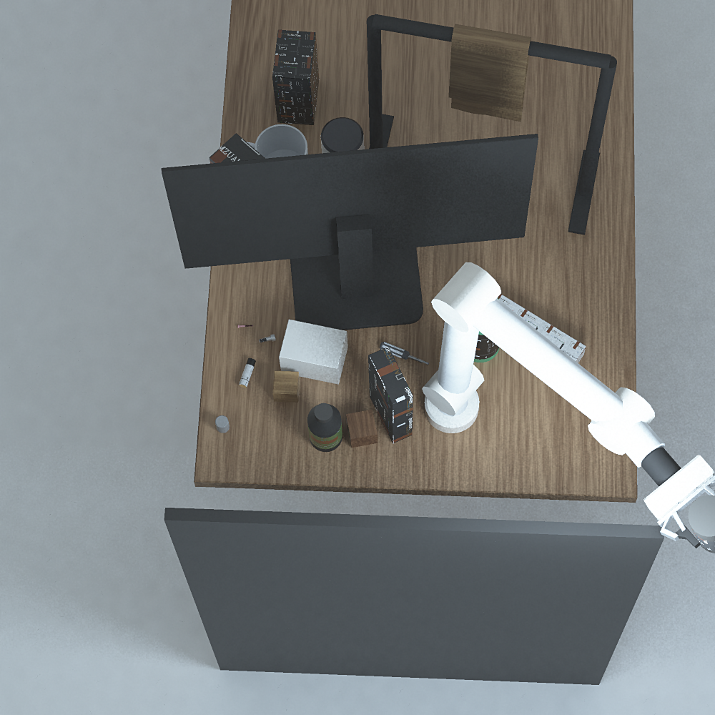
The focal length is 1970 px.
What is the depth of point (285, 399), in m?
3.318
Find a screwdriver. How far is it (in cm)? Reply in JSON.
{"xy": [401, 352], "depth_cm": 334.3}
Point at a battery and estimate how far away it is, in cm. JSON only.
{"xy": [247, 372], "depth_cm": 333.7}
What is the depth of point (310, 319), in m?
3.375
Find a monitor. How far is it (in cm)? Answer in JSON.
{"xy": [353, 219], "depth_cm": 314.5}
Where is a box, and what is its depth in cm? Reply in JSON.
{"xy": [390, 395], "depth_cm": 312.8}
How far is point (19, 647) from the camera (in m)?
3.973
